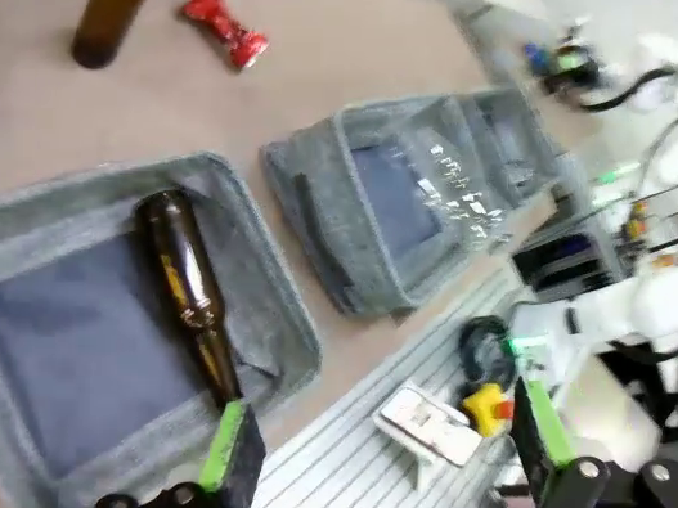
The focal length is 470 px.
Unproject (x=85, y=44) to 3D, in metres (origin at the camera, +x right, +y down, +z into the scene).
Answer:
(-0.249, -0.207, 0.379)

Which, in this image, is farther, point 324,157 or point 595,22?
point 595,22

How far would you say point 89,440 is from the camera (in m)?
0.312

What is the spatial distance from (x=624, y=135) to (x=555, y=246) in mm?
1166

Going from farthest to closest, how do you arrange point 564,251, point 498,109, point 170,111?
point 564,251, point 498,109, point 170,111

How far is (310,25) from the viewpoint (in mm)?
668

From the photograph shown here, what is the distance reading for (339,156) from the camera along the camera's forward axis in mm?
441

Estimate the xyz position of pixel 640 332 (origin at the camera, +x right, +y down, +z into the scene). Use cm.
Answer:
(56.7, 14.3, 74.5)

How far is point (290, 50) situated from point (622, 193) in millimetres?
1784

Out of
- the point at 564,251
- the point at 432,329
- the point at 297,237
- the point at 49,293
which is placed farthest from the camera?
the point at 564,251

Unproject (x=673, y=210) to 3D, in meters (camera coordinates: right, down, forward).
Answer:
(2.254, -0.330, 2.586)

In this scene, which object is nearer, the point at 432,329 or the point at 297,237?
the point at 297,237

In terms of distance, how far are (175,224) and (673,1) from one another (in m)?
3.479

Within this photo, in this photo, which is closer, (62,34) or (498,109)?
(62,34)

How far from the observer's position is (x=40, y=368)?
30.7 centimetres

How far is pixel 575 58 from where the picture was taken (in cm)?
75.2

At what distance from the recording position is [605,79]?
794mm

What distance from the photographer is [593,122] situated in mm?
2407

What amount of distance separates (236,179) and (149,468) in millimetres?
254

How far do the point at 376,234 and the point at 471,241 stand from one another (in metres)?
0.212

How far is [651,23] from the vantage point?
2419 millimetres

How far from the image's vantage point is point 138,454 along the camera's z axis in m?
0.329

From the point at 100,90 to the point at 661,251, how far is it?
2.702m
